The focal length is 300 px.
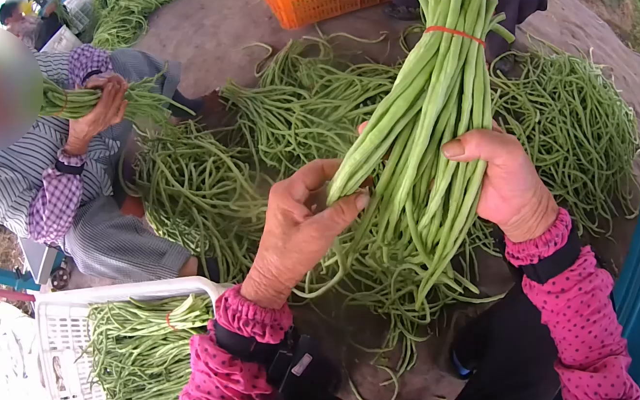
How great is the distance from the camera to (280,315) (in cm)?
24.9

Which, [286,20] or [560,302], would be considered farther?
[286,20]

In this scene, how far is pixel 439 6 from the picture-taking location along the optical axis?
168 mm

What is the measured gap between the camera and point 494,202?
0.224 m

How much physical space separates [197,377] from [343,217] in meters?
0.211

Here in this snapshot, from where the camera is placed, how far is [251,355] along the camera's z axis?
240mm

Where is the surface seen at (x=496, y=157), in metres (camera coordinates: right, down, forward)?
(0.128, -0.033, 0.189)

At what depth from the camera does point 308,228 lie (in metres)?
0.231

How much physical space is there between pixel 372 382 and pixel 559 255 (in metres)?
0.573

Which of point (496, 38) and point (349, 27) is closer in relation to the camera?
point (496, 38)

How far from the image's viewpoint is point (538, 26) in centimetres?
86.2

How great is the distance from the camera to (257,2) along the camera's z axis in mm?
1073

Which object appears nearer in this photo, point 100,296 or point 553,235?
point 553,235

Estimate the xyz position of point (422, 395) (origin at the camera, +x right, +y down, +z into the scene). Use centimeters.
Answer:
(24.6, 47.2, 58.1)

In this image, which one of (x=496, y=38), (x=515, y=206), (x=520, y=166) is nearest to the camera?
(x=520, y=166)

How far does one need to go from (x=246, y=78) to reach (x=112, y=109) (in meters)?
0.595

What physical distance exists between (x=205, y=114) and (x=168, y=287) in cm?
64.1

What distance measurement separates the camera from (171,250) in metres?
0.583

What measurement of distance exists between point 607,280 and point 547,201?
11.4cm

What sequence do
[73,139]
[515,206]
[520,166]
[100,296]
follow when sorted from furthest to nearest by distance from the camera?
[100,296] → [73,139] → [515,206] → [520,166]

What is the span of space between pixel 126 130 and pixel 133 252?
409mm

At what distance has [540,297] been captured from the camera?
8.42 inches

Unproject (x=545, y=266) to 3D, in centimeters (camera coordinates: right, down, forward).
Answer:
(20.1, 5.6, 20.6)
